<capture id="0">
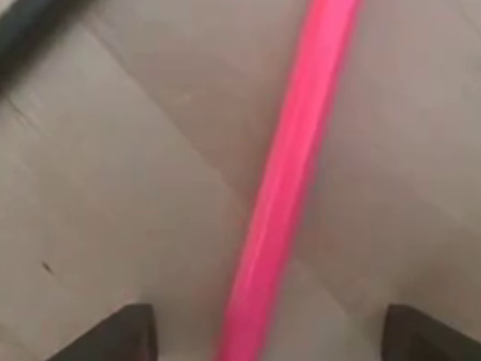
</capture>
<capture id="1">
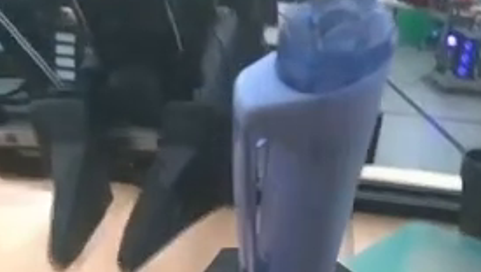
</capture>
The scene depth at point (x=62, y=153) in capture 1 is 257 mm.
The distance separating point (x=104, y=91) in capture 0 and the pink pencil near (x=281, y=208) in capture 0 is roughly 32 mm.
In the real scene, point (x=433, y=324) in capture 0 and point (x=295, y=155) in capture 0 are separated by 34 mm, point to point.
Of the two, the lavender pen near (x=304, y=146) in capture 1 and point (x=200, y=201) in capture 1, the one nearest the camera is the lavender pen near (x=304, y=146) in capture 1.
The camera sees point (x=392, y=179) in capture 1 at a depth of 745 mm.
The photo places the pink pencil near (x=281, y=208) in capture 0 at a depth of 93 mm.
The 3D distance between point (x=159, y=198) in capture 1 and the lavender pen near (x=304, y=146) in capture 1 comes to 174 mm.
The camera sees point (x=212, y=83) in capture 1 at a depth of 279 mm.
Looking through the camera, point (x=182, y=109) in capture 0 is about 93 mm away.
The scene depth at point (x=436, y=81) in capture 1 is 4913 mm.
